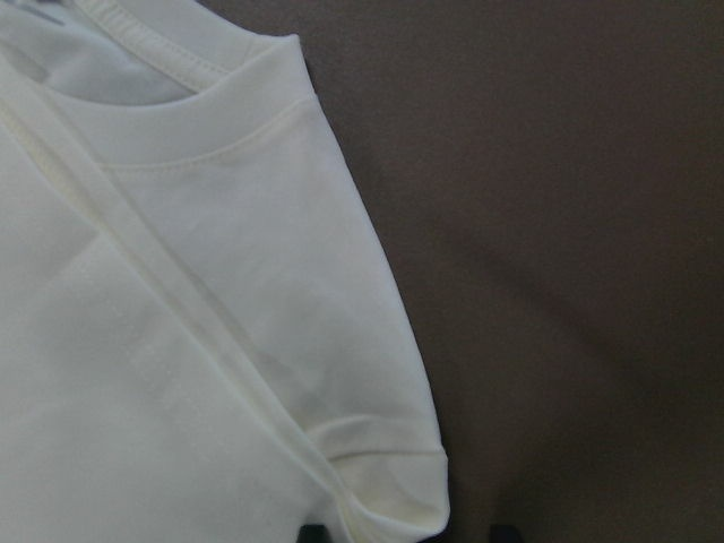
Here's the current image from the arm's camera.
> Distance between point (x=129, y=140) and point (x=513, y=146) please
Measure in m. Leave out the unit.
0.127
> Estimate the true distance between point (x=502, y=157) and point (x=411, y=481). Measure in m. Leave out the unit.
0.103
> Point (x=129, y=140) is further than point (x=411, y=481) by how much, in m? Leave out the unit.
0.026
> Less than 0.3 m between the lens and point (x=502, y=157)? Yes or no?
yes
> Depth ordering question: point (x=402, y=430) in front of point (x=65, y=62) relative to the camera? Yes or no?
yes
> Guess how far point (x=513, y=146) is from the lens. Measure in m. Leave out the unit.
0.168
